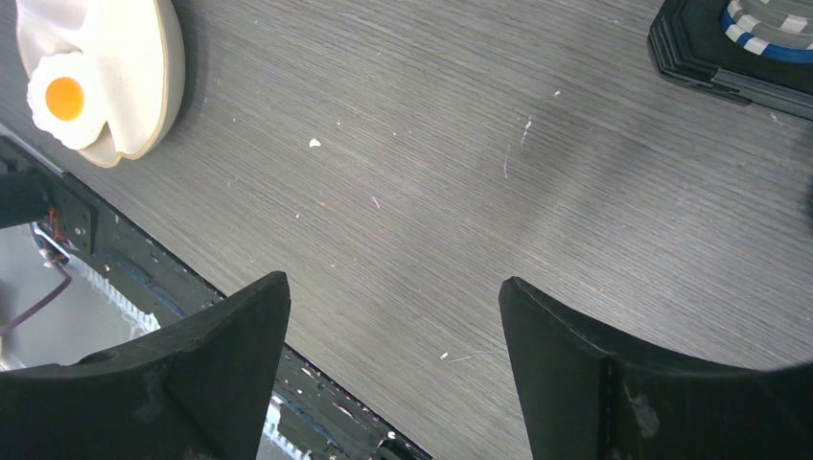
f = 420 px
Let me know if the fried egg or the cream divided plate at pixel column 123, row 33 is nearer to the fingertips. The cream divided plate
